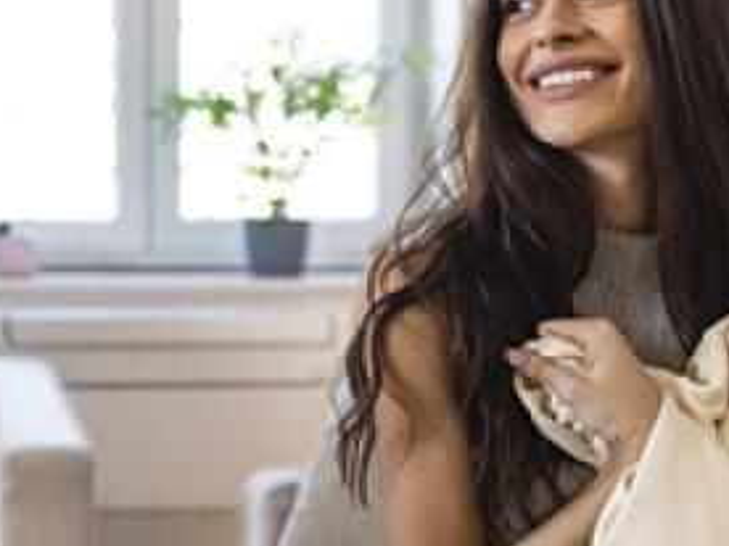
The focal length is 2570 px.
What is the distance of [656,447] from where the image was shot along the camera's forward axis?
144 centimetres

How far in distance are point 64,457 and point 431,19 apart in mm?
2408

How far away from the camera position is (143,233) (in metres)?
5.60

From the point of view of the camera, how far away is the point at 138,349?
17.0ft

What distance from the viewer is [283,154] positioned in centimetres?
547

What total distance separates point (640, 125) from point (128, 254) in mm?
3792

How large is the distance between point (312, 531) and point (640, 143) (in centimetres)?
130

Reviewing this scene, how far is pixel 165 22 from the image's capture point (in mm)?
5545

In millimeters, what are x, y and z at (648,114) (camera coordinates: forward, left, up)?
(1849, -202, 113)

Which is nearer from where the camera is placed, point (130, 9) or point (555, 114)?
point (555, 114)

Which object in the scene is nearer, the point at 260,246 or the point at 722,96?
the point at 722,96

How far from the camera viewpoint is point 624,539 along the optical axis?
1.42 m

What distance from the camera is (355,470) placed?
2045mm

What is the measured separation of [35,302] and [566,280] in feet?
11.4

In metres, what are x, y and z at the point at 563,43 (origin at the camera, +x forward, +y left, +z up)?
(1.83, -0.14, 0.16)

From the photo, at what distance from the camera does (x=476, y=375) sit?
1.82 meters

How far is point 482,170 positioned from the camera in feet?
6.28

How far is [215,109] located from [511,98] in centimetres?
346

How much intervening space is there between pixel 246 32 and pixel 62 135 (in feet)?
1.51

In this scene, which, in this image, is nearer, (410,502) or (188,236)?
(410,502)

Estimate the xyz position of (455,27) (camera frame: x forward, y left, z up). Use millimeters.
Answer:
(5529, -194, 525)
